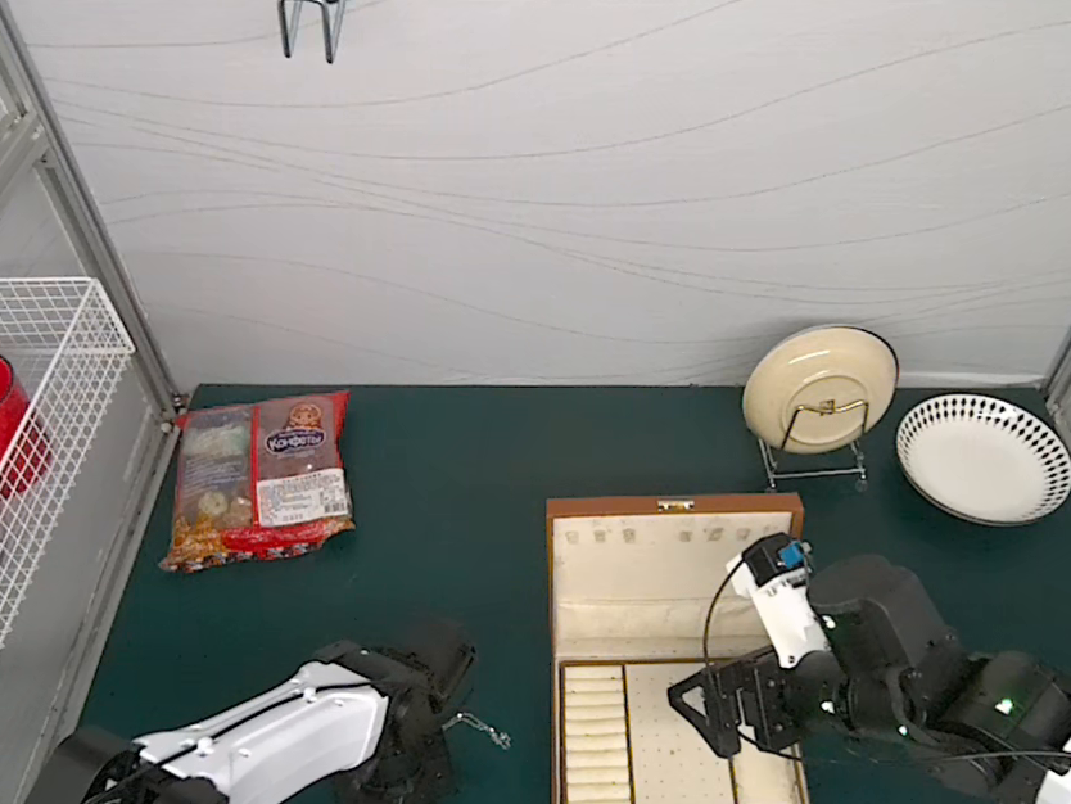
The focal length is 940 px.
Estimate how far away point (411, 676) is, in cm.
67.1
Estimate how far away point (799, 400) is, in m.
1.042
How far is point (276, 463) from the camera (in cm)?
110.4
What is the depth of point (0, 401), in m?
0.668
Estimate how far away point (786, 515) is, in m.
0.861
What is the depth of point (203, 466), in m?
1.096
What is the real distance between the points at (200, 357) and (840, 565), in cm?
92.5
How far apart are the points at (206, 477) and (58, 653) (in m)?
0.247
